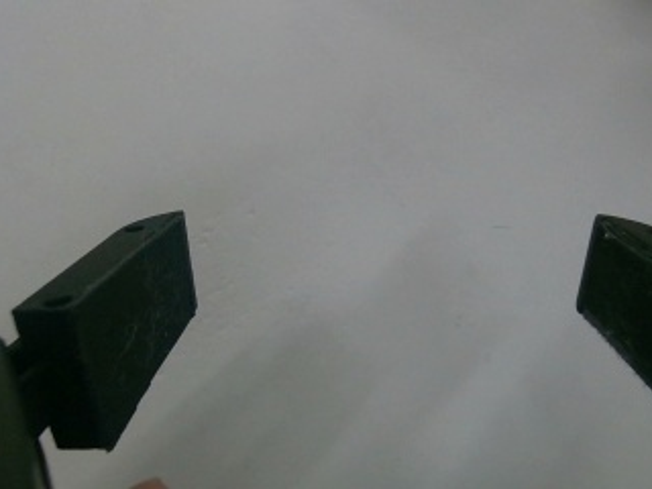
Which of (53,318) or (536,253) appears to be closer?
(53,318)

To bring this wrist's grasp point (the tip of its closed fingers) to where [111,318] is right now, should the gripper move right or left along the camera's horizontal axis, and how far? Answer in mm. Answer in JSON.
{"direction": "left", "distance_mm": 48}

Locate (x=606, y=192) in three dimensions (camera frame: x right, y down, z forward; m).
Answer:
(0.122, -0.023, 0.183)

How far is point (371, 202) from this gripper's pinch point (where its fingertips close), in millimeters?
64

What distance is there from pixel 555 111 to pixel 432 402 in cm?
15.2

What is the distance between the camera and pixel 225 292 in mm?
149

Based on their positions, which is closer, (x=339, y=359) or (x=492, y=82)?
(x=339, y=359)

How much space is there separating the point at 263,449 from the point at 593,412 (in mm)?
107

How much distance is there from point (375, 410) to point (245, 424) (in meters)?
0.039

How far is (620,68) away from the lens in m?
0.223

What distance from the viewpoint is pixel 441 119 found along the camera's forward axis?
19.4cm

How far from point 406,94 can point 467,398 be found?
133mm

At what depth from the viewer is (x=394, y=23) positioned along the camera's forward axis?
0.222 metres

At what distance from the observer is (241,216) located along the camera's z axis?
0.532 feet

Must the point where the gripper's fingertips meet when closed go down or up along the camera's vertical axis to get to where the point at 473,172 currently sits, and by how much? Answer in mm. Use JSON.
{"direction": "up", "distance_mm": 26}

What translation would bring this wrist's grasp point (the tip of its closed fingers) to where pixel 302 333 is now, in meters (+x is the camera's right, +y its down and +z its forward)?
(-0.020, 0.033, 0.037)

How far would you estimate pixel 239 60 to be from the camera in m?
0.199

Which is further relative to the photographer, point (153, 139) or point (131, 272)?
point (153, 139)

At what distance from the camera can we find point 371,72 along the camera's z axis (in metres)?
0.204

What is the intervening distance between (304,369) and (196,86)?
126 millimetres

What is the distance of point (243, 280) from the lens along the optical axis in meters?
0.151

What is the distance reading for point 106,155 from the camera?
0.553ft

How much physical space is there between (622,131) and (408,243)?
0.427 feet

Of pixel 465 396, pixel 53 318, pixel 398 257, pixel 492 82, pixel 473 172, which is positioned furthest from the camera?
pixel 492 82

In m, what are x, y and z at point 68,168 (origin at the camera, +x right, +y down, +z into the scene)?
(-0.092, -0.027, 0.165)

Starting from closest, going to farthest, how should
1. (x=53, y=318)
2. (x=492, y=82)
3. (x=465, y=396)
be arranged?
(x=53, y=318) < (x=465, y=396) < (x=492, y=82)

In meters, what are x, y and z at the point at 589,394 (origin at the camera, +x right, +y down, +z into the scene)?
(0.089, 0.051, 0.143)
